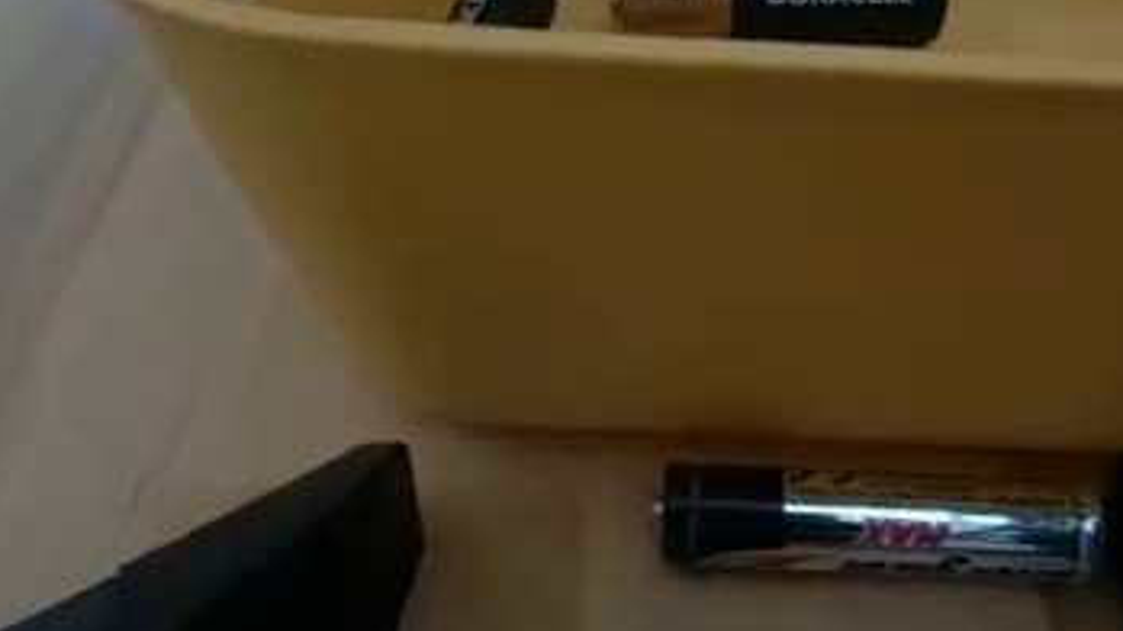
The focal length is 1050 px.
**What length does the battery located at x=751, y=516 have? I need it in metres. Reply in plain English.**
At its longest, the battery located at x=751, y=516 measures roughly 0.042 metres.

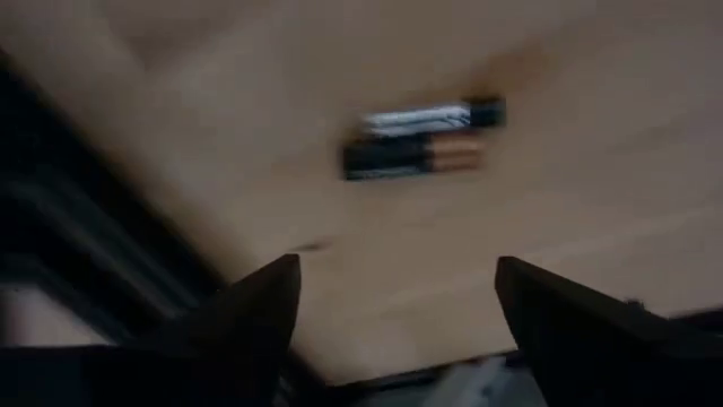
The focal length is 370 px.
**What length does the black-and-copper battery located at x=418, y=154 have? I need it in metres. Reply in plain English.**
At its longest, the black-and-copper battery located at x=418, y=154 measures roughly 0.051 metres.

